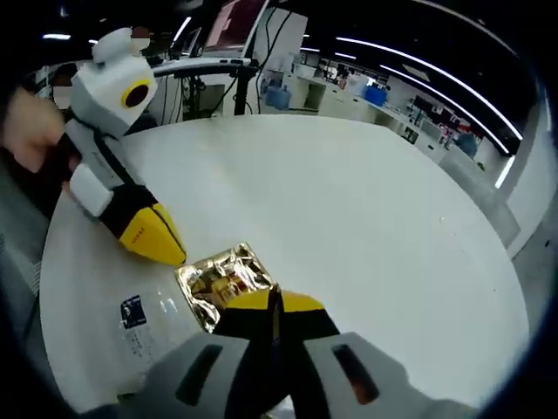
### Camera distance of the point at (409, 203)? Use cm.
25.4 cm

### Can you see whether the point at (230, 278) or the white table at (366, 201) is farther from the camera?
the white table at (366, 201)

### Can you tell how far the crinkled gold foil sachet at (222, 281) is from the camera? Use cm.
12.2 cm

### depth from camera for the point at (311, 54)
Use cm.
388.7 cm

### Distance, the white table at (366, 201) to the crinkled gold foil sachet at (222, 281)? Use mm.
204 mm

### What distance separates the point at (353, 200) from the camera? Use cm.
22.4 cm

